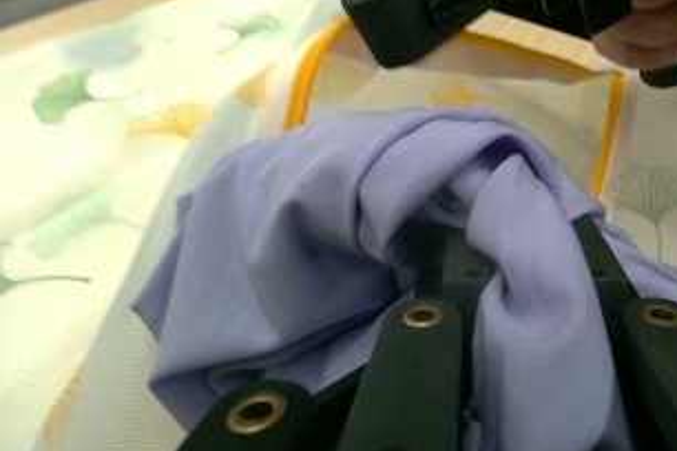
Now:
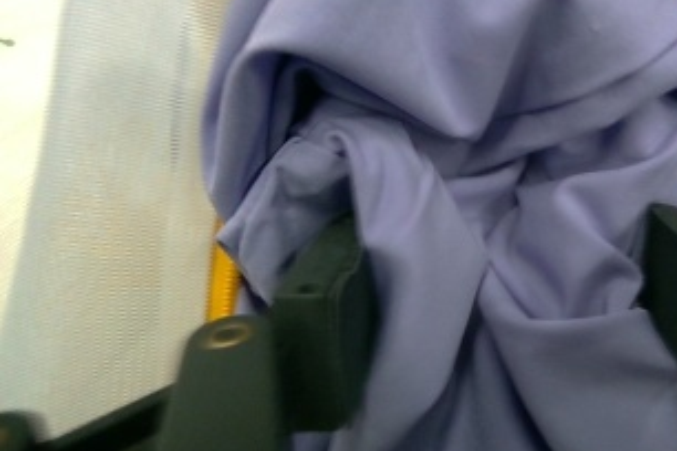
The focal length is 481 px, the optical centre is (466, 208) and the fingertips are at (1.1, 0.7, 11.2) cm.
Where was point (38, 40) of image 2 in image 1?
[108, 280]
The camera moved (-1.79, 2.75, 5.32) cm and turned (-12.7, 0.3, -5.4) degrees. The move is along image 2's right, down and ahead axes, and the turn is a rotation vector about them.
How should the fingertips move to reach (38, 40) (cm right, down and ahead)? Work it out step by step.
In image 1: (108, 280)
Lens distortion: small
Corrected for the turn = (108, 280) rotated by (12.7, -0.3, 5.4) degrees = (104, 139)
Parallax in y = 139 − 40 = 99 px
Pixels from centre = 139 − 208 = -69 px
Depth = (focal length × move down − pixels from centre × move ahead) ÷ parallax = (481 × 2.75 − (-69) × 5.32) ÷ 99 = (1322.75 − (-367.08)) ÷ 99 = 1689.83 ÷ 99 = 17.1 cm
Right of the camera ≈ -15.4 cm
Down from the camera ≈ -6.1 cm
From the fingertips = (right, down, depth) − fingertips = (-15.4, -6.1, 17.1) − (1.1, 0.7, 11.2) = (-16.5, -6.8, 5.9) cm
Between the fingers? no
